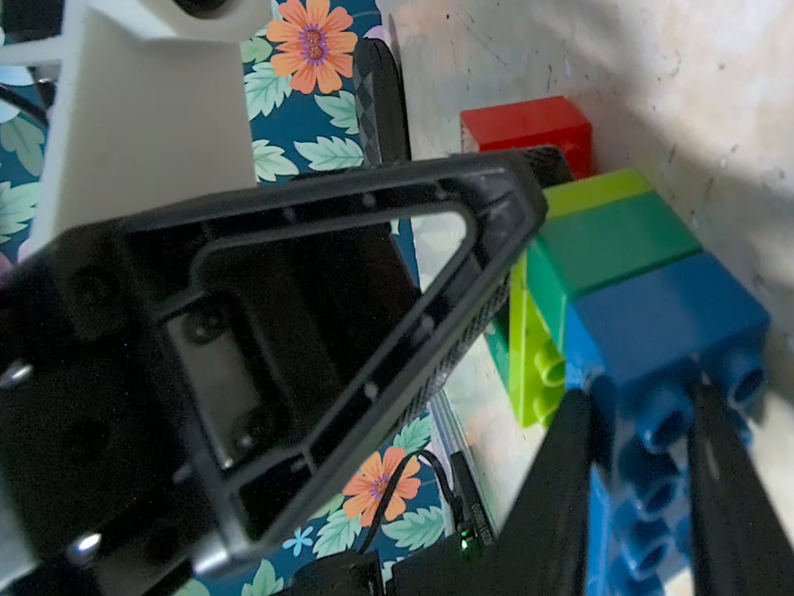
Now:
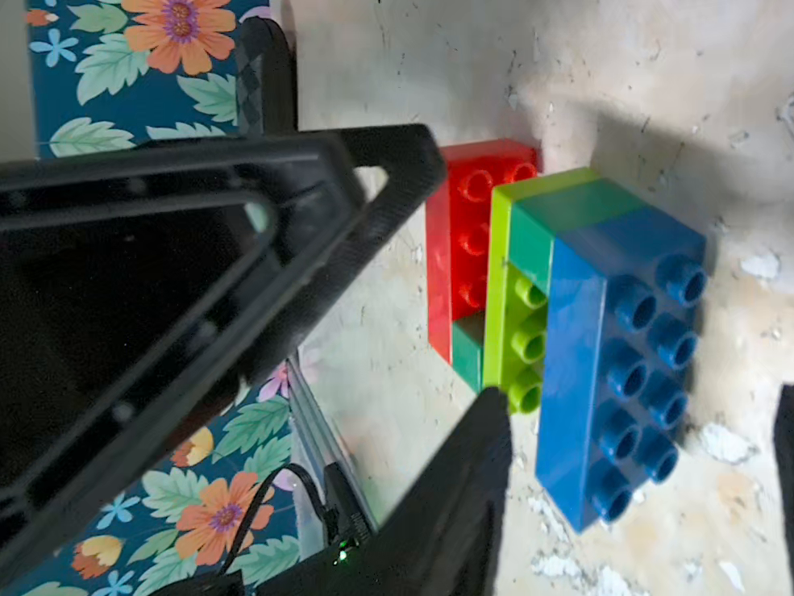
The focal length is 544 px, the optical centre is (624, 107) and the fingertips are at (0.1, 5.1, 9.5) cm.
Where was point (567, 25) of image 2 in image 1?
[591, 35]
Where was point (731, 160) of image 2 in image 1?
[766, 206]
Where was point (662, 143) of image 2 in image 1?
[690, 177]
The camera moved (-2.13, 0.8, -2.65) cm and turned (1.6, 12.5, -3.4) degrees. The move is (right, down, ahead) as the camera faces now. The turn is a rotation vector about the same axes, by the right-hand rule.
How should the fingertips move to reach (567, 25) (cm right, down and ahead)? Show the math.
Same point in image 1: (591, 35)
Lens distortion: small
With the camera's turn undone = (591, 35) rotated by (-1.6, -12.5, 3.4) degrees = (473, 43)
Parallax in x = 473 − 567 = -94 px
Pixels from centre = 473 − 624 = -151 px
Depth = (focal length × move right − pixels from centre × move ahead) ÷ parallax = (544 × (-2.13) − (-151) × (-2.65)) ÷ (-94) = (-1158.72 − 400.15) ÷ (-94) = -1558.87 ÷ (-94) = 16.6 cm
Right of the camera ≈ -1.7 cm
Down from the camera ≈ -2.3 cm
Offset = (right, down, depth) − fingertips = (-1.7, -2.3, 16.6) − (0.1, 5.1, 9.5) = (-1.8, -7.4, 7.1) cm
If I closed now, would that point be between the fingertips? no
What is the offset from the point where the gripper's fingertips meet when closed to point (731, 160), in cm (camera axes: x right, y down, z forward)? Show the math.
Same point in image 1: (766, 206)
Lens distortion: small
With the camera's turn undone = (766, 206) rotated by (-1.6, -12.5, 3.4) degrees = (638, 223)
Parallax in x = 638 − 731 = -93 px
Pixels from centre = 638 − 624 = 14 px
Depth = (focal length × move right − pixels from centre × move ahead) ÷ parallax = (544 × (-2.13) − 14 × (-2.65)) ÷ (-93) = (-1158.72 − (-37.1)) ÷ (-93) = -1121.62 ÷ (-93) = 12.1 cm
Right of the camera = (x − centre x) × depth ÷ focal length = (731 − 624) × 12.1 ÷ 544 = 2.4 cm
Down from the camera = (y − centre y) × depth ÷ focal length = (160 − 107) × 12.1 ÷ 544 = 1.2 cm
Offset = (right, down, depth) − fingertips = (2.4, 1.2, 12.1) − (0.1, 5.1, 9.5) = (2.3, -3.9, 2.6) cm
If I closed now, would that point be between the fingertips? no
